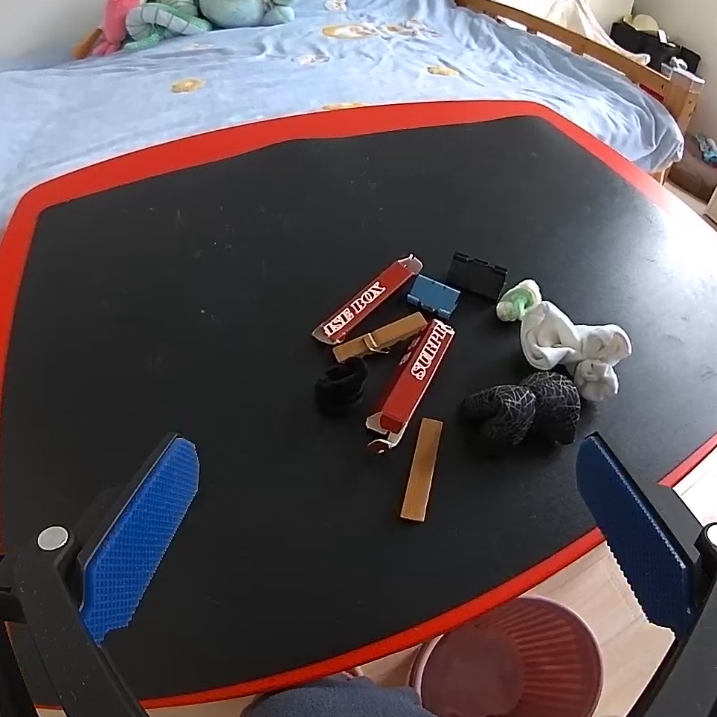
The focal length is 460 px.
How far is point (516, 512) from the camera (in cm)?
21.8
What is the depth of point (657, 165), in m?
0.818
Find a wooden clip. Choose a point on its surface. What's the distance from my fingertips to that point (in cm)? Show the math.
Where the fingertips would meet: pixel (386, 433), depth ~ 13.1 cm
Wooden clip: pixel (383, 338), depth ~ 27.9 cm
Forward = object depth - fingertip depth = 27.9 - 13.1 = 14.8 cm
Right of the fingertips ~ -0.2 cm
Down from the fingertips ~ -2.0 cm
Distance = sqrt(forward**2 + right**2 + down**2) = sqrt(14.8**2 + (-0.2)**2 + (-2.0)**2) = 14.9 cm
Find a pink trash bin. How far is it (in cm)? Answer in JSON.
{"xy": [515, 677], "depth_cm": 46.1}
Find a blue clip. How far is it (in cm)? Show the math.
Location: (428, 294)
Edges: (412, 286), (454, 307)
Size in the image = sqrt((454 - 412)**2 + (307 - 286)**2) = 47 px
Actual size ~ 3.2 cm
Depth = focal length * actual size / size in the image = 460 * 3.2 / 47 = 31.3 cm
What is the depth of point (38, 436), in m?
0.217
